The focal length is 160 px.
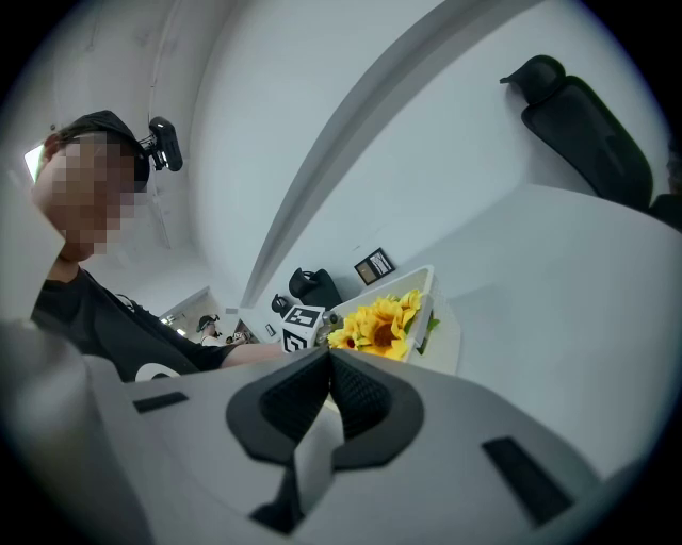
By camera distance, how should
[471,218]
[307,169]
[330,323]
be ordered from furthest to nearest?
[307,169] → [471,218] → [330,323]

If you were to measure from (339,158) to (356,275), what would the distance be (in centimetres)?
70.8

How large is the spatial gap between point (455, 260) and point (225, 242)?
1.961m

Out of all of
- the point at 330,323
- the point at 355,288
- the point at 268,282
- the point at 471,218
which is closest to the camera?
the point at 330,323

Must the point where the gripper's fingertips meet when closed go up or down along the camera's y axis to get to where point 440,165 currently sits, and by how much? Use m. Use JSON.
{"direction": "up", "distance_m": 0.510}

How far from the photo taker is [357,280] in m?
1.079

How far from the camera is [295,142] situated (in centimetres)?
64.9

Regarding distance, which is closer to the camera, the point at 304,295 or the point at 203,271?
the point at 304,295

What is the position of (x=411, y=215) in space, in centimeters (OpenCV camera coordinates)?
(36.9, -27.8, 71.2)

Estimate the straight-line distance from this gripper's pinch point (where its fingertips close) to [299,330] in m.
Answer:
0.137

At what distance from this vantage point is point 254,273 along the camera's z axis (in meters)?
1.570

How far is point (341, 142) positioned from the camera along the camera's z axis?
0.682m

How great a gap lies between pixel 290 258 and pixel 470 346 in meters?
1.288

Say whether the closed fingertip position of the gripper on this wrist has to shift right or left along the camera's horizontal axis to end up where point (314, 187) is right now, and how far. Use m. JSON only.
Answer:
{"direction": "left", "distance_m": 0.117}

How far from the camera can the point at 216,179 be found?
112.2 cm

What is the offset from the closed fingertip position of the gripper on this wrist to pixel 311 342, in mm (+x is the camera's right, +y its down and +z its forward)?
(-28, 50, 119)

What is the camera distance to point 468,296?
32.7 cm

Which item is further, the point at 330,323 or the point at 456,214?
the point at 456,214

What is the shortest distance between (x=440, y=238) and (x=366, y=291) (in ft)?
1.646

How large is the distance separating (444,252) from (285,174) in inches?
34.30

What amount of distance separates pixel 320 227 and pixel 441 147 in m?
0.788

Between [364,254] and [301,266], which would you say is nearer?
[364,254]

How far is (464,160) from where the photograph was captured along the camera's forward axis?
47.4cm

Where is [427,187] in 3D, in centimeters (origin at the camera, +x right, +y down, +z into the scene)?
(41.1, -38.0, 61.1)

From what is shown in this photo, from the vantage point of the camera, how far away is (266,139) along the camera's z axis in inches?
28.13

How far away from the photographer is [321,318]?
265 millimetres

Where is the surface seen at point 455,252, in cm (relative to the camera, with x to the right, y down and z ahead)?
(43.8, -7.3, 50.6)
